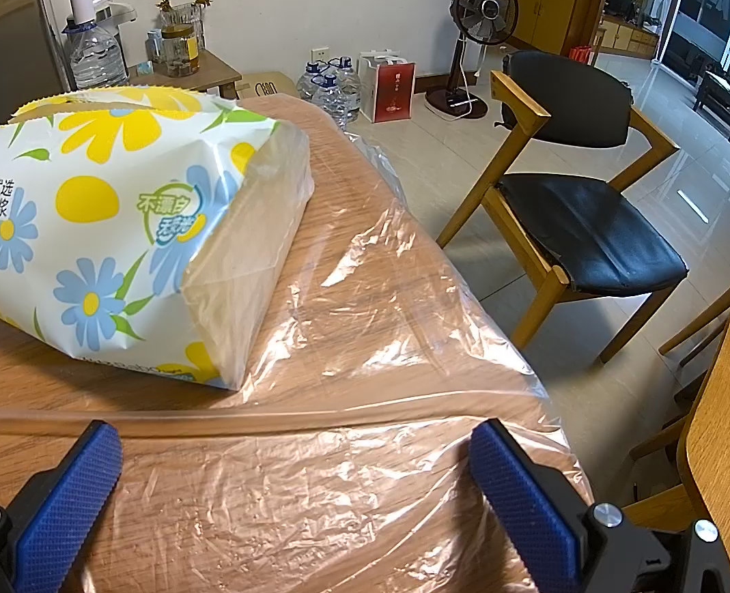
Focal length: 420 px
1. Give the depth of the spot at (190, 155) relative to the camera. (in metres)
Depth: 0.092 m.
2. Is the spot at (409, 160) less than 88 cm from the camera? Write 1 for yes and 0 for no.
0
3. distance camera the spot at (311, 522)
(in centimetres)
I'd say 9.7 cm.
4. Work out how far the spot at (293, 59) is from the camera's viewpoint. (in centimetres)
The camera is 155.4 cm from the spot at (293, 59).
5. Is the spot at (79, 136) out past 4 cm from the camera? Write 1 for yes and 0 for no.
1
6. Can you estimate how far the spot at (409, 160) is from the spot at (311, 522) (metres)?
Looks like 1.674 m.
